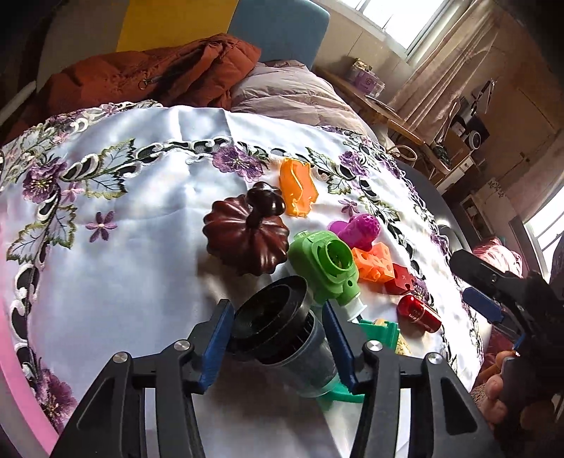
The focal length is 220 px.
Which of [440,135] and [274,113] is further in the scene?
[440,135]

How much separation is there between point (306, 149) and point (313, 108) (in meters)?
0.223

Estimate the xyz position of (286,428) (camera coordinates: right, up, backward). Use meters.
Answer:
(0.006, -0.123, -0.108)

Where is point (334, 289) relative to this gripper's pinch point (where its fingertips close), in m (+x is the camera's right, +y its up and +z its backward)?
(0.041, 0.004, -0.019)

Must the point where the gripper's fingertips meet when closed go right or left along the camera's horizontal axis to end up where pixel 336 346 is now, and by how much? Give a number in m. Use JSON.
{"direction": "right", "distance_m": 0.026}

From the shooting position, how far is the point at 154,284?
0.416 ft

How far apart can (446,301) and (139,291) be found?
390 mm

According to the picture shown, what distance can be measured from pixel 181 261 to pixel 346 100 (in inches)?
37.61

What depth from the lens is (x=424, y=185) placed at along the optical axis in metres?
0.488

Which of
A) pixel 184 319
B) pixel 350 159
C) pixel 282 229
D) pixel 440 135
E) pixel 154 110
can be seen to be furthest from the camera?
pixel 440 135

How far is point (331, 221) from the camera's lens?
234mm

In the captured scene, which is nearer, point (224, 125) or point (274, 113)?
point (224, 125)

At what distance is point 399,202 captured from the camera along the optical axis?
343mm

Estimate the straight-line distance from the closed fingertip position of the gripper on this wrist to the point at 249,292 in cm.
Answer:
3.1

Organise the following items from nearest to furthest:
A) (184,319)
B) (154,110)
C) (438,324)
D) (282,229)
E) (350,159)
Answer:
1. (184,319)
2. (282,229)
3. (438,324)
4. (154,110)
5. (350,159)

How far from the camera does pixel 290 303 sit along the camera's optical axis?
10.8cm

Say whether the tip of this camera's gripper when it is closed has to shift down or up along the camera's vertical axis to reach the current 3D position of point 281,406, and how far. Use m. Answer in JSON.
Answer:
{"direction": "down", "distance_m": 0.073}

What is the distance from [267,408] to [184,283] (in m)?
0.101

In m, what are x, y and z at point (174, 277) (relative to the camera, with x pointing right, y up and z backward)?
(-0.070, -0.022, -0.135)

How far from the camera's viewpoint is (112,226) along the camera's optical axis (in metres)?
0.129

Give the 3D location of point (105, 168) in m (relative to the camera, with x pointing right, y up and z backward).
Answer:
(-0.163, 0.073, -0.148)

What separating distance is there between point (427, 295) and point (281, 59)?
33.97 inches

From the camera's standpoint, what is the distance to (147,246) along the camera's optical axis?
0.137 meters

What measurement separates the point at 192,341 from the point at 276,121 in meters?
0.340

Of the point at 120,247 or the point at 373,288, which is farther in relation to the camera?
the point at 373,288

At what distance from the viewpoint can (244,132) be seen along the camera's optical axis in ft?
0.834

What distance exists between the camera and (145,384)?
5.9cm
